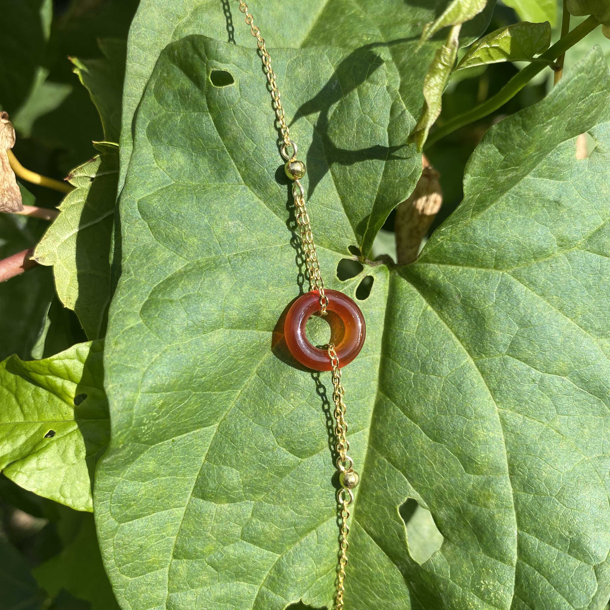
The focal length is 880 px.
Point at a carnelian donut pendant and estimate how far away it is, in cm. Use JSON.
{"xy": [339, 335], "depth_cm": 15.5}
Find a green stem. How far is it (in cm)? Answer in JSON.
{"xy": [515, 82], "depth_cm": 15.8}
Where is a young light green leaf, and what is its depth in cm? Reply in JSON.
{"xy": [85, 242], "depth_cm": 15.9}
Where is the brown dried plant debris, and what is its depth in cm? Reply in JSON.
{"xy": [417, 213], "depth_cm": 17.0}
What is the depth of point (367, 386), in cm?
15.4
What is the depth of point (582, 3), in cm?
14.1
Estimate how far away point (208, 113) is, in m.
0.145
